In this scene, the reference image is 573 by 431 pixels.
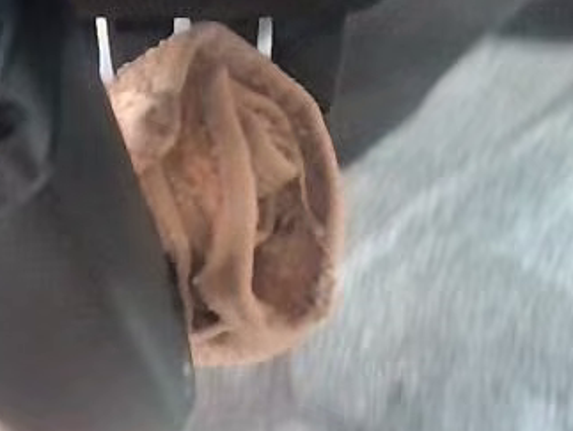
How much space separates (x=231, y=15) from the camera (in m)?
0.080

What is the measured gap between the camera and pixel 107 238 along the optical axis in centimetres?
7.0

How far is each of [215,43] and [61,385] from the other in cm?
6.0

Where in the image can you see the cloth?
[245, 192]

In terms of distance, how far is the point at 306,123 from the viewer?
100 mm

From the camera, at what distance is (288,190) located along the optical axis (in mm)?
101

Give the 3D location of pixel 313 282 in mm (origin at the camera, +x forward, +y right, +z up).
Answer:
(104, 4, -12)

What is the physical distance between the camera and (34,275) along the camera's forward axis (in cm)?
6.4

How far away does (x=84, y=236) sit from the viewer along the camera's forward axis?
6.6cm

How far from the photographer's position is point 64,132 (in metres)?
0.060

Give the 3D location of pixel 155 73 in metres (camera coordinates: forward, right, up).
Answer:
(0.090, -0.023, 0.025)

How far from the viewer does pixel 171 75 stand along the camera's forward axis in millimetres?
90

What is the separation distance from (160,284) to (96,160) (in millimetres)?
26
